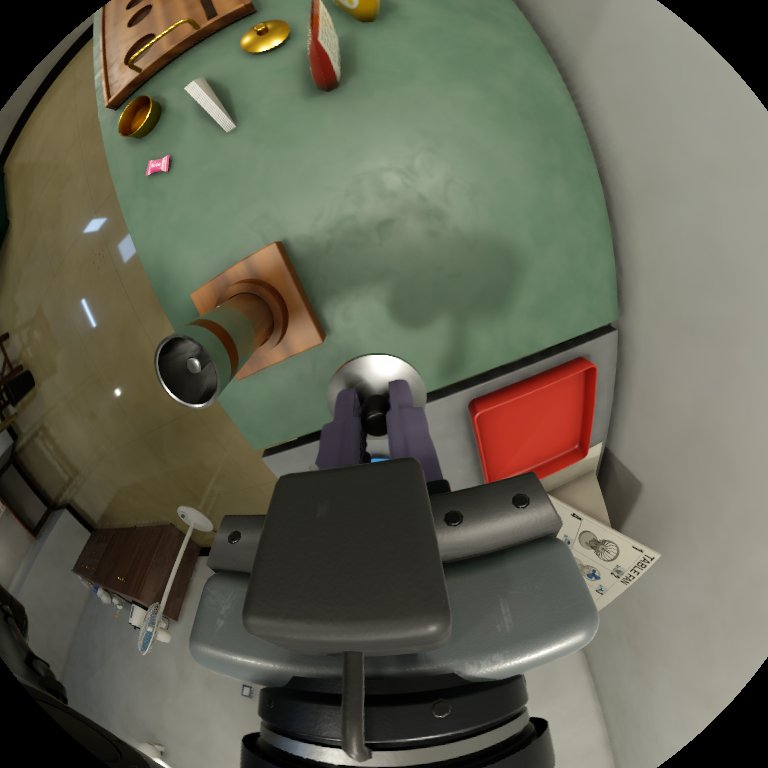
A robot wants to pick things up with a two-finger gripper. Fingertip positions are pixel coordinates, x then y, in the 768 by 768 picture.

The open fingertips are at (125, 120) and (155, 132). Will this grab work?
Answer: Yes

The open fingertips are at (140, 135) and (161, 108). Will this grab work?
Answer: No

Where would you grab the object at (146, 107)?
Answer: [[129, 146], [161, 93]]

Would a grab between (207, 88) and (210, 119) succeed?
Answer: No

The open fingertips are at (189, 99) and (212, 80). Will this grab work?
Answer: Yes

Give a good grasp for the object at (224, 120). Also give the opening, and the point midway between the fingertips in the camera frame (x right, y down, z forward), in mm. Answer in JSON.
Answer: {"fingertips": [[191, 106], [217, 86]], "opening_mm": 35, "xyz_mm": [-188, -302, 140]}

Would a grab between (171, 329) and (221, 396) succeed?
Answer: Yes

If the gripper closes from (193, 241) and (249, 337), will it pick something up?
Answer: No

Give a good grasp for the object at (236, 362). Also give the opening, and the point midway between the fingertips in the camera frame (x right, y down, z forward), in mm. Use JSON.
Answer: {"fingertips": [[180, 312], [230, 395]], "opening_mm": 75, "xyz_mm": [-134, -21, 183]}

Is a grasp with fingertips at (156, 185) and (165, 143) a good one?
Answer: Yes

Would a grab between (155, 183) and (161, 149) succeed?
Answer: Yes

